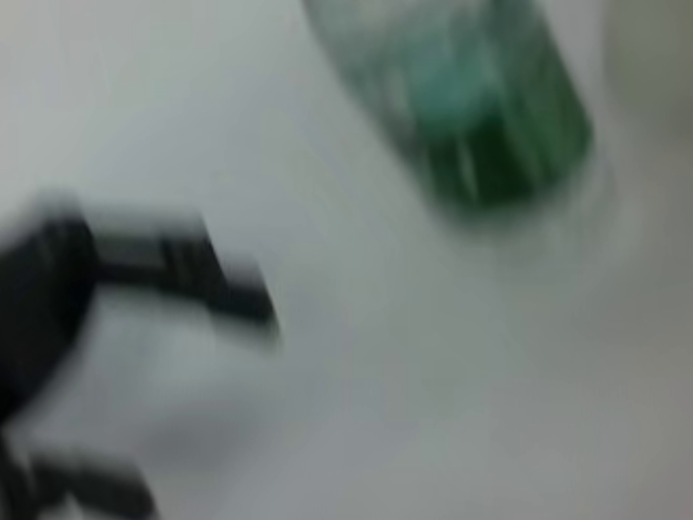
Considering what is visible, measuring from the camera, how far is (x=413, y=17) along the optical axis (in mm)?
331

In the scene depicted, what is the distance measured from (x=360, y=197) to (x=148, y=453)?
0.376ft

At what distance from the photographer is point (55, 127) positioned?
55.4 centimetres

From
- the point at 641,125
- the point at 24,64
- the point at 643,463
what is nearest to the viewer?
the point at 643,463

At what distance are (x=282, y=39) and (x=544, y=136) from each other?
0.595 ft

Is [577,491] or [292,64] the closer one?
[577,491]

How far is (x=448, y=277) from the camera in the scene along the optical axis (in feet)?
1.365

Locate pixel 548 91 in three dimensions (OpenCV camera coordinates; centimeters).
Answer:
(5.8, -4.8, 36.6)

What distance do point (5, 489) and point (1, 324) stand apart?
4.3cm

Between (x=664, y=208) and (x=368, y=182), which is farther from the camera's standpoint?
(x=368, y=182)

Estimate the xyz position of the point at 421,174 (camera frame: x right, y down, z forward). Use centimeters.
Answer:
(2.3, -2.6, 39.2)

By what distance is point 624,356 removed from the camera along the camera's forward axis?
374mm

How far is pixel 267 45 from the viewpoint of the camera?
0.525 m

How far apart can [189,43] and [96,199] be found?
85mm

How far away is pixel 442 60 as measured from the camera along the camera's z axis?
34.1 centimetres

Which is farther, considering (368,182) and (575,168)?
(368,182)

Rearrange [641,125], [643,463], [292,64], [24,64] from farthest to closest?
[24,64], [292,64], [641,125], [643,463]

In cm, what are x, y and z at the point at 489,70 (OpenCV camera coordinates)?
(3.9, -5.1, 34.6)

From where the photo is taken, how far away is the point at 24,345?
331mm

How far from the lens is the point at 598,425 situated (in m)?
0.364

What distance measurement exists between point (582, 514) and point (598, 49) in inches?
6.78

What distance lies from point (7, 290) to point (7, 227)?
0.654ft

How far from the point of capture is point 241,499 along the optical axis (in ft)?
1.318
